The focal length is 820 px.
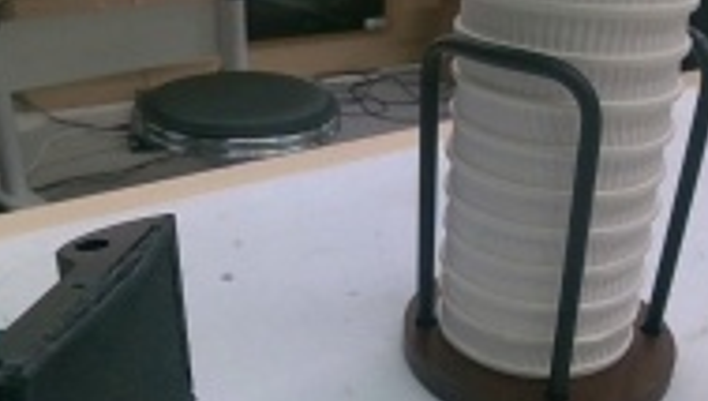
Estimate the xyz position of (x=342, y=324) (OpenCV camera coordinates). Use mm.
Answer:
(-4, 52, 341)

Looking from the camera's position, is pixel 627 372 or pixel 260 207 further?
pixel 260 207

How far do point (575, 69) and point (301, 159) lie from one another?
299mm

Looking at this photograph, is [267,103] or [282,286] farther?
[267,103]

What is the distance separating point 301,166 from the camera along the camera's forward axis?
1.648 ft

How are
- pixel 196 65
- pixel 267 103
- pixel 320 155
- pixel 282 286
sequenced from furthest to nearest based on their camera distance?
pixel 196 65 → pixel 267 103 → pixel 320 155 → pixel 282 286

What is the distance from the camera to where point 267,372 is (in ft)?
1.018

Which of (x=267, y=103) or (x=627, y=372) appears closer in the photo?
(x=627, y=372)

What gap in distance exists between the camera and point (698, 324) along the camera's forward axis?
0.341m

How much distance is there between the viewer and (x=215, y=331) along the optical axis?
33.6cm

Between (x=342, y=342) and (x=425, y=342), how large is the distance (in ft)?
0.125

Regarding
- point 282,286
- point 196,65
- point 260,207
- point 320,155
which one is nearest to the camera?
point 282,286

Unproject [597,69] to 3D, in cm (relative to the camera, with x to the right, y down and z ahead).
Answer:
(7.3, -3.9, 23.9)

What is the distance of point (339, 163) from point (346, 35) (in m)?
2.484

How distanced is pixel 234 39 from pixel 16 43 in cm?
49.1

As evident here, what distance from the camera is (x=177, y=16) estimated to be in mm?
2008

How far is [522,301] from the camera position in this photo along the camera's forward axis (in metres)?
0.274

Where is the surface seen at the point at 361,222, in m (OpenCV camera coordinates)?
(0.005, 0.012, 0.430)

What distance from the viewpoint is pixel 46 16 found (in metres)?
1.815

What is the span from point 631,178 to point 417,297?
9.7cm

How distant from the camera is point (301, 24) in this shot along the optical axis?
2.837m

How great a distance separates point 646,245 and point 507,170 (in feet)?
0.214

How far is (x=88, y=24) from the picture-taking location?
187.6cm
